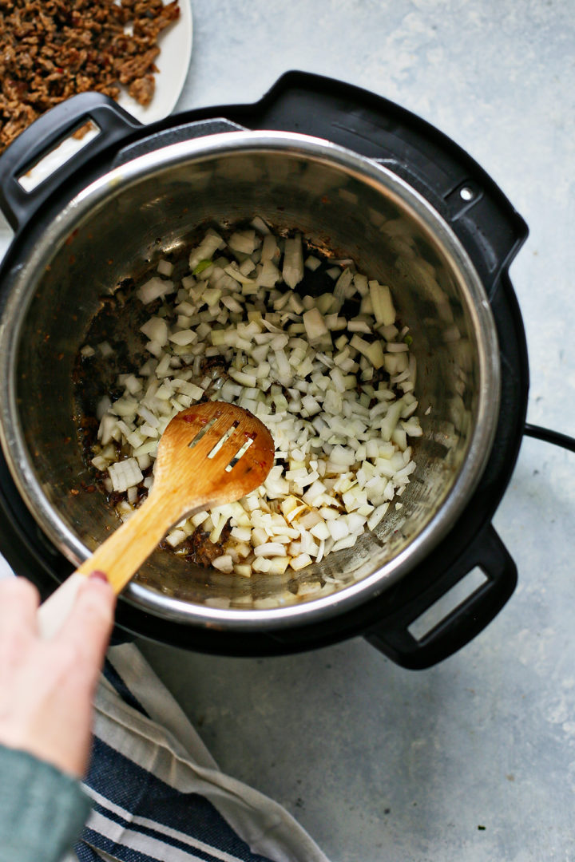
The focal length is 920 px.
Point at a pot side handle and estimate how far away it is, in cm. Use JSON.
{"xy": [458, 617], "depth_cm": 46.7}
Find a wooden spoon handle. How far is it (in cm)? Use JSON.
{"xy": [109, 560], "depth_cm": 39.5}
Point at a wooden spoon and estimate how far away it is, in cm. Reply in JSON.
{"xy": [176, 492], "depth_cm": 45.3}
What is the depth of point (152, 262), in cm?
53.2
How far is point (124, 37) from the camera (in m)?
0.583
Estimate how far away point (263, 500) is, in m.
0.532
